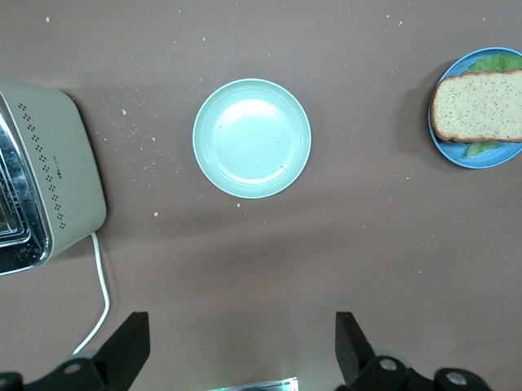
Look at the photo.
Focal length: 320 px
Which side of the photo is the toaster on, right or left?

left

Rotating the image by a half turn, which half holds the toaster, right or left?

right

